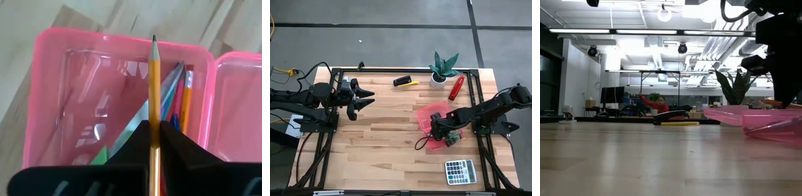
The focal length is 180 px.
offset fingertips→the pink tray at (48, 98), gripper frame, all three axes
Answer:
Roughly 8.9 cm to the left, 0.2 cm up and 4.7 cm forward.
